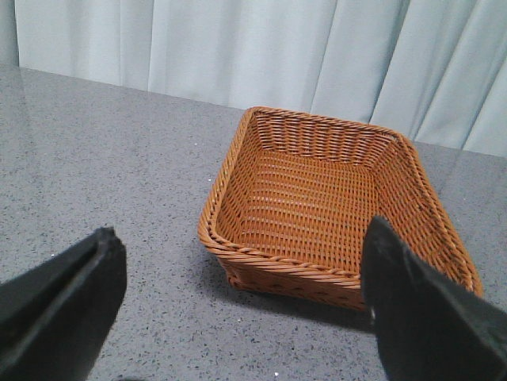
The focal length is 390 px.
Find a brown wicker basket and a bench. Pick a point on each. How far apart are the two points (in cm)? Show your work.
Brown wicker basket: at (332, 199), depth ≈ 50.5 cm
Bench: at (95, 182), depth ≈ 47.4 cm
Gap in the image plane ≈ 29.5 cm
Depth gap = 50.5 - 47.4 = 3.1 cm
Straight-line distance = sqrt(gap in the image plane^2 + depth gap^2) = sqrt(29.5^2 + 3.1^2) = 29.7 cm
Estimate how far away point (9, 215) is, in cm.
40.3
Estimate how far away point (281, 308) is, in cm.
35.4
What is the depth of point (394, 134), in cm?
57.7
